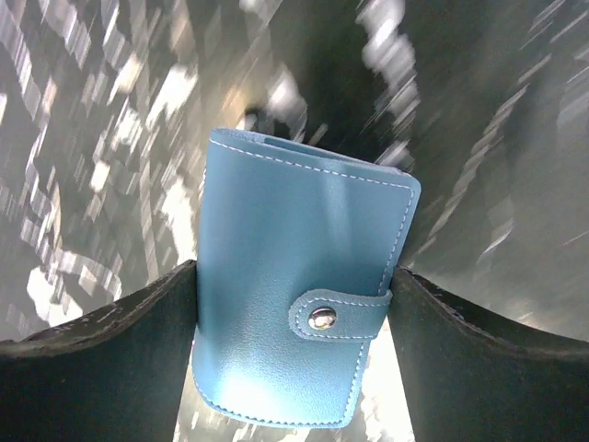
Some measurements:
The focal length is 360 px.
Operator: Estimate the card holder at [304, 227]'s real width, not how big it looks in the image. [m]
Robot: 0.074
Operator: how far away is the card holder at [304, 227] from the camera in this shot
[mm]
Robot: 122
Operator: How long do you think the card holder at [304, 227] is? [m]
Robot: 0.106
